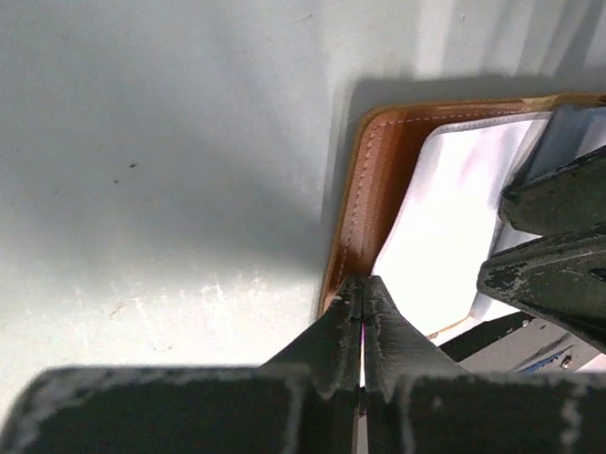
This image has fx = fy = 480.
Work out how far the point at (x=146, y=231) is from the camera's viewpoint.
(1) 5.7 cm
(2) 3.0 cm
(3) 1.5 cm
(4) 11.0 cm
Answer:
(4)
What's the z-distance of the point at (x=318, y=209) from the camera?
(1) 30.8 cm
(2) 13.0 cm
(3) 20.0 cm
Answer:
(2)
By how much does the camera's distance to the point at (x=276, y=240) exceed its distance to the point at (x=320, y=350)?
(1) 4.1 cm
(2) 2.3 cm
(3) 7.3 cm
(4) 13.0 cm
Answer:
(1)
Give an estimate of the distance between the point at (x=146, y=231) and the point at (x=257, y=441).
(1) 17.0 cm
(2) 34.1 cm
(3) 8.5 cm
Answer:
(3)
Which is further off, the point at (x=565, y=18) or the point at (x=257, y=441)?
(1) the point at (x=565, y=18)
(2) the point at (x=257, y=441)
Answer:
(1)
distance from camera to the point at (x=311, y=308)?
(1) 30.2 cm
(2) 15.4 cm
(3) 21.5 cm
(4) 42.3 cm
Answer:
(2)
